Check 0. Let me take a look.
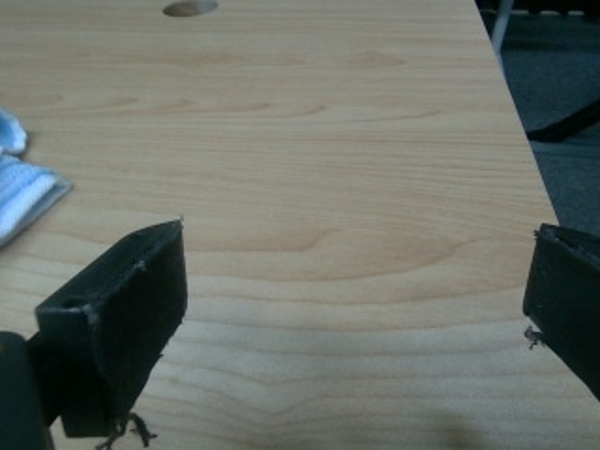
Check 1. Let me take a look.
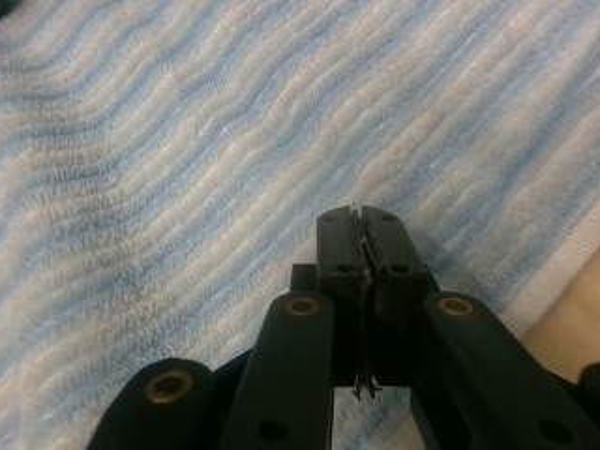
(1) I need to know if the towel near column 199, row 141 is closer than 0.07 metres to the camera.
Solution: No
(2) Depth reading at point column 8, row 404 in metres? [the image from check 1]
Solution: 0.126 metres
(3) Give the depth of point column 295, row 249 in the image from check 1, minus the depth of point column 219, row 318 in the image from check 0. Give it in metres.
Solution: -0.033 metres
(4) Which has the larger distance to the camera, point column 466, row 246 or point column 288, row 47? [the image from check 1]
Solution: Point column 288, row 47
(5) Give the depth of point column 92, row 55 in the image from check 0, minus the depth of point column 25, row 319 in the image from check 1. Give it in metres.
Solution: 0.175 metres
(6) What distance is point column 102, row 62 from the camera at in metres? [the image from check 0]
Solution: 0.297 metres
